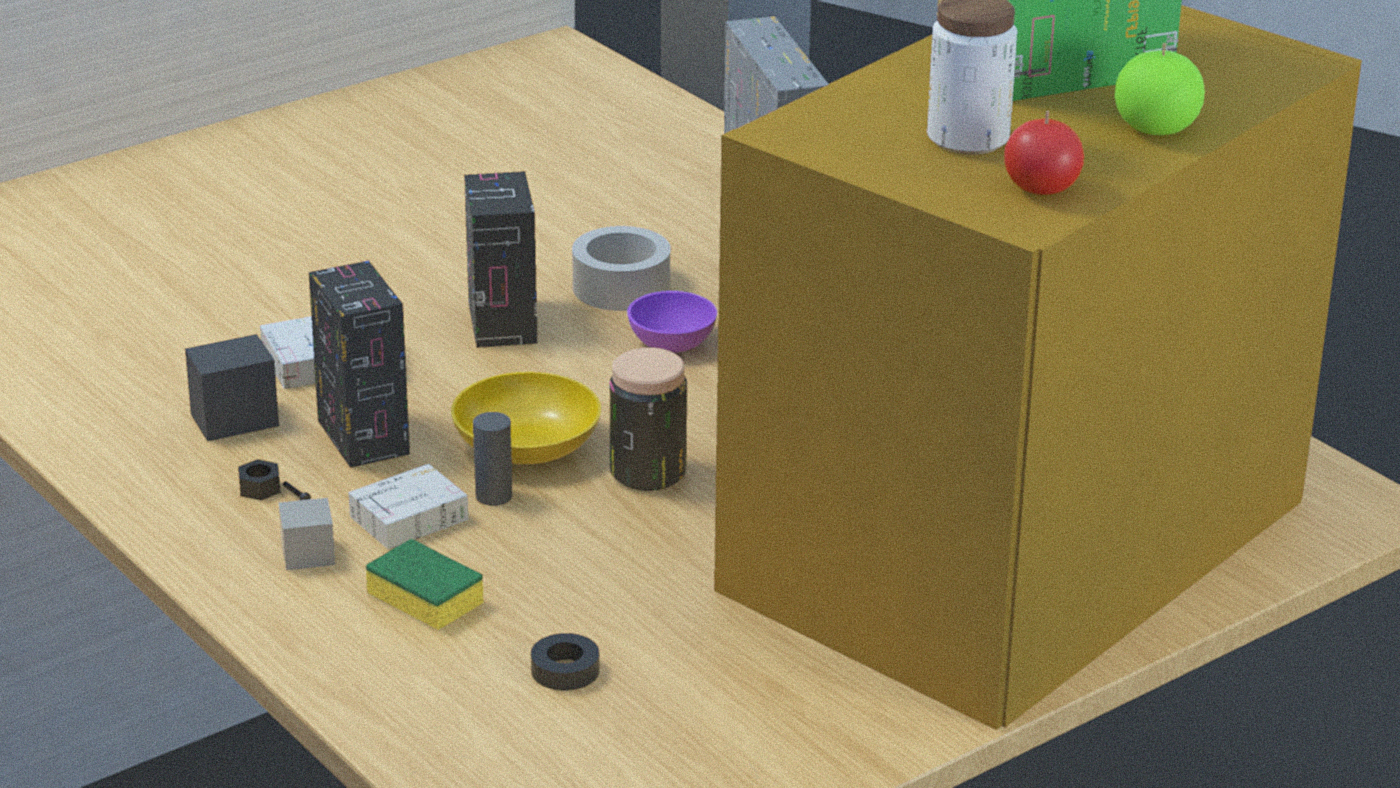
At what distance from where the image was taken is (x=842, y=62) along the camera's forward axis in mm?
5864

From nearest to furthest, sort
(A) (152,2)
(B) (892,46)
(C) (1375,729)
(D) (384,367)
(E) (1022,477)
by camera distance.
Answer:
(E) (1022,477), (D) (384,367), (A) (152,2), (C) (1375,729), (B) (892,46)

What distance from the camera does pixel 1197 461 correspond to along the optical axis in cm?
256.5

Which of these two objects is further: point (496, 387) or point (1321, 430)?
point (1321, 430)

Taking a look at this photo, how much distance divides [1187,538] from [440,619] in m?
0.673

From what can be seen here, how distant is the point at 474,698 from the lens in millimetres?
2483

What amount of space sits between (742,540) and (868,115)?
15.88 inches

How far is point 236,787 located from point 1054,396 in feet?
5.881

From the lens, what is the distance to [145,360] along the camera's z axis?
2.986 metres

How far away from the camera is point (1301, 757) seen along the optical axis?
3.872m

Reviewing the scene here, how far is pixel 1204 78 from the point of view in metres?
2.514

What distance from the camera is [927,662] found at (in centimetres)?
247.6

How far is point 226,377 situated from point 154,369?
0.178 meters

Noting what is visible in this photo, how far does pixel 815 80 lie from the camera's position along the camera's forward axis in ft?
9.690

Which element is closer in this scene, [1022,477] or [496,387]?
[1022,477]

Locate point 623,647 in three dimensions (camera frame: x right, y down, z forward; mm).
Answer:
(-67, 223, 2551)

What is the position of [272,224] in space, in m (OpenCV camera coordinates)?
(-0.481, -0.191, 3.258)
